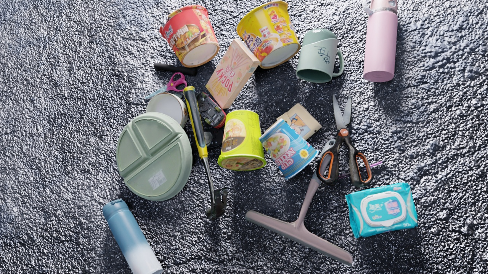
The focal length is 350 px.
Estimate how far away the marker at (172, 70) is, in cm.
96.9
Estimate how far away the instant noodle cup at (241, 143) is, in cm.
82.4
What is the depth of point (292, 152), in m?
0.724
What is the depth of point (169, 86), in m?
0.958
